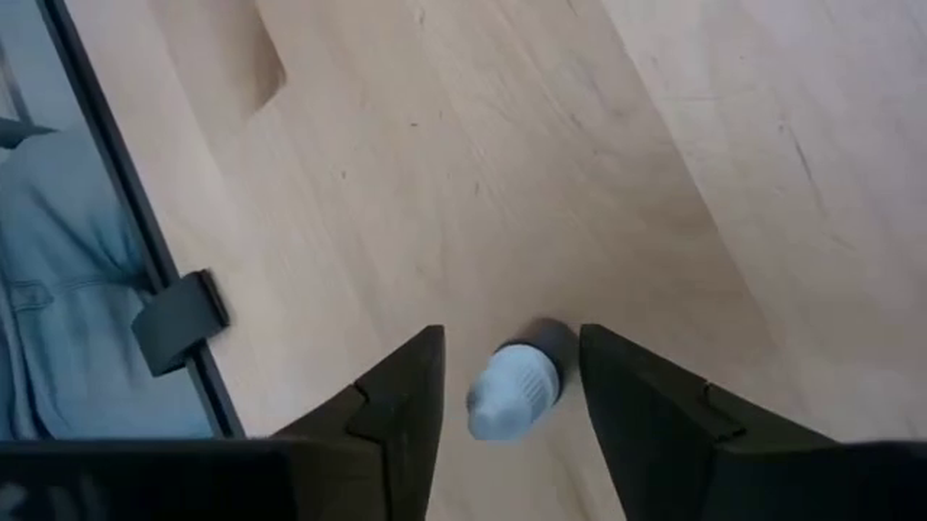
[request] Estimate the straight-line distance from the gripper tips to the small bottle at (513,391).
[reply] 1.8 centimetres.
